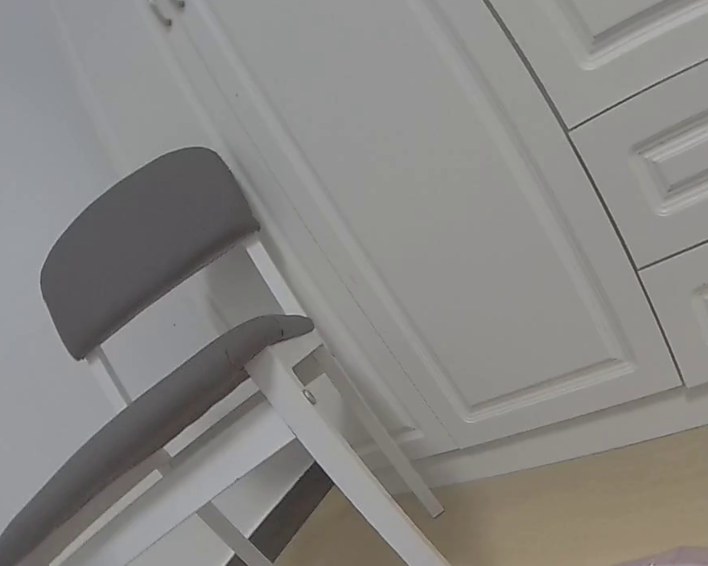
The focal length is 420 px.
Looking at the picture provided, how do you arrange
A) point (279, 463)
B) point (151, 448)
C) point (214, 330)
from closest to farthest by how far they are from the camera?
point (151, 448)
point (214, 330)
point (279, 463)

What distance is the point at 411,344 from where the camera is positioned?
660 mm

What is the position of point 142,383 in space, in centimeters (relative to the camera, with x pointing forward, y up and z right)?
(100.7, -21.9, -52.7)

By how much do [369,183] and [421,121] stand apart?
0.379ft

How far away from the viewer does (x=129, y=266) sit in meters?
0.68

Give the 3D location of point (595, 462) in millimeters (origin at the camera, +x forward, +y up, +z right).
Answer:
(524, -272, 363)

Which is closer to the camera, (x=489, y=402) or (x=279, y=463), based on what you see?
(x=489, y=402)

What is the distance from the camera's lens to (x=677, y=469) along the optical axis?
1.293ft

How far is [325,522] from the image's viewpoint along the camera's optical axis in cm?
96.9

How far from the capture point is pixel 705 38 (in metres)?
0.30

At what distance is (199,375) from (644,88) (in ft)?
1.62

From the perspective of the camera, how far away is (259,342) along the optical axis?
320 millimetres

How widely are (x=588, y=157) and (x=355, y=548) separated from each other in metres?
0.81

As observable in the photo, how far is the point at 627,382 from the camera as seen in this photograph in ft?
1.54

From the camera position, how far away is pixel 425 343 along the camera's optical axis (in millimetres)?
645

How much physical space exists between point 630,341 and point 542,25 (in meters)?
0.40

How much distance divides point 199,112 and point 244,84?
12.4 centimetres

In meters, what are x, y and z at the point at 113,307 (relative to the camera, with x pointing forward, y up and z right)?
(0.671, -0.025, -0.390)

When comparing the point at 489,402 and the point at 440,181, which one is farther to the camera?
the point at 489,402

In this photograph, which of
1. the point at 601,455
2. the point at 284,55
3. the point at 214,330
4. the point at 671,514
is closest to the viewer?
the point at 671,514

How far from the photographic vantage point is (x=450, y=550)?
0.57 meters

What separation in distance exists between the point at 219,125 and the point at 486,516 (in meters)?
0.80
